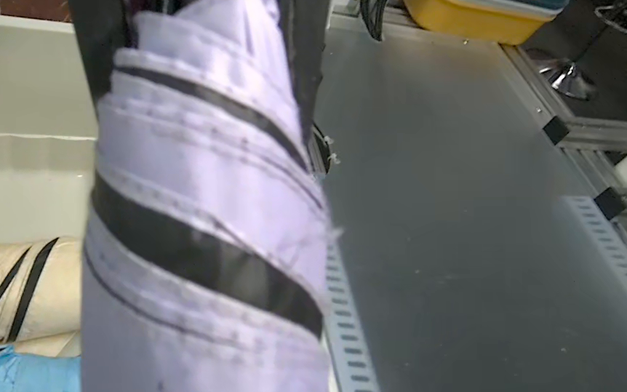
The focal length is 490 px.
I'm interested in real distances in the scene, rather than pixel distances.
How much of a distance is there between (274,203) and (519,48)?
3.206 ft

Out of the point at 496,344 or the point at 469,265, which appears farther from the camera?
the point at 469,265

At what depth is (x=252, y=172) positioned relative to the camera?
2.57 inches

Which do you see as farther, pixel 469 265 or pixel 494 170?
pixel 494 170

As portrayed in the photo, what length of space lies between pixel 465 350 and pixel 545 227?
0.229m

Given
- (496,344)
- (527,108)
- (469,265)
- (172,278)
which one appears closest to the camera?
(172,278)

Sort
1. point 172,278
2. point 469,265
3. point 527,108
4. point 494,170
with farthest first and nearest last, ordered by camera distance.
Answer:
point 527,108 > point 494,170 > point 469,265 > point 172,278

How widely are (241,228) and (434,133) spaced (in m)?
0.661

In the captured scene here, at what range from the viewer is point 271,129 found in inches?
2.72

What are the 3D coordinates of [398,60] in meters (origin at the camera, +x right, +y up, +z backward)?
(0.116, 0.191, -0.783)

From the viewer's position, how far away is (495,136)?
29.62 inches

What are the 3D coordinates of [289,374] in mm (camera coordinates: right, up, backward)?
(-4, -21, -64)

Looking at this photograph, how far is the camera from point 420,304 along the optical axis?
51.7 cm

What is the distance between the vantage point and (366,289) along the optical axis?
1.643ft

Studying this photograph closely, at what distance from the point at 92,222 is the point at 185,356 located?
0.89 inches

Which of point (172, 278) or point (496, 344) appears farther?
point (496, 344)

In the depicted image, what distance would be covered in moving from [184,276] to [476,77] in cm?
83.4

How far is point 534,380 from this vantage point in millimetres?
523

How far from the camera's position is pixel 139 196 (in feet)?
0.205

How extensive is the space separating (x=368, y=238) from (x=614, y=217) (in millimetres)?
355

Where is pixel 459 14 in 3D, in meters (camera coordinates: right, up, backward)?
(0.214, 0.269, -0.847)

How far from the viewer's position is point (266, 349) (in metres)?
0.062

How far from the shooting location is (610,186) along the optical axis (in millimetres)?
737
